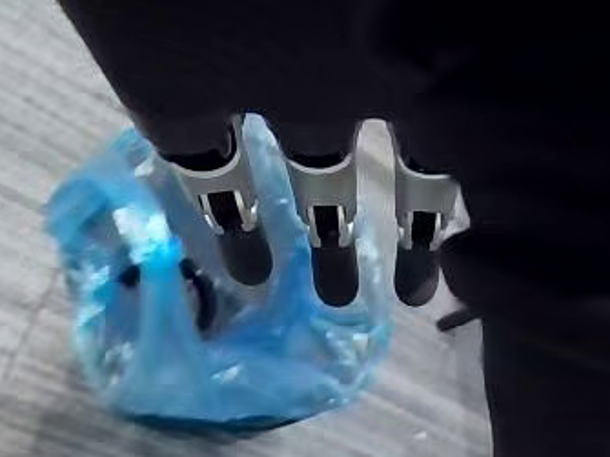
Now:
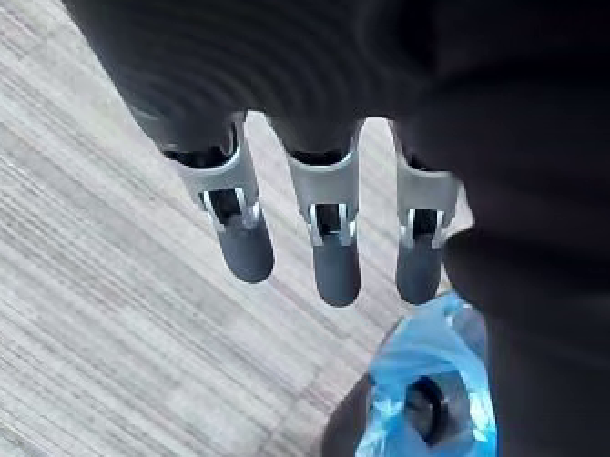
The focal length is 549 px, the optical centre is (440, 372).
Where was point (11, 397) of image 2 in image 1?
out of view
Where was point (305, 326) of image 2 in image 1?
[22, 222]
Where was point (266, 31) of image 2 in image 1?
on the gripper
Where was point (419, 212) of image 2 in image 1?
on the gripper
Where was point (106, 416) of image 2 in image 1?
out of view
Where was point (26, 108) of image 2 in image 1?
out of view
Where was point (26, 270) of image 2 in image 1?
out of view
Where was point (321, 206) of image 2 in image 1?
on the gripper
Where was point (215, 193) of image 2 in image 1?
on the gripper
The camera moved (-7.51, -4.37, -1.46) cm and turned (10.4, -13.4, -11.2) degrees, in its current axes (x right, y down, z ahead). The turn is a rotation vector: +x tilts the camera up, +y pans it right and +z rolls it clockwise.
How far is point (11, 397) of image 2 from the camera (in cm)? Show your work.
Match in image 1: out of view, so can't triangulate
Depth by eye ≈ 49.9 cm
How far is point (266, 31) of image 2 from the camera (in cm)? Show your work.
Match in image 1: it moves with the camera, so can't triangulate
Depth by eye ≈ 6.4 cm
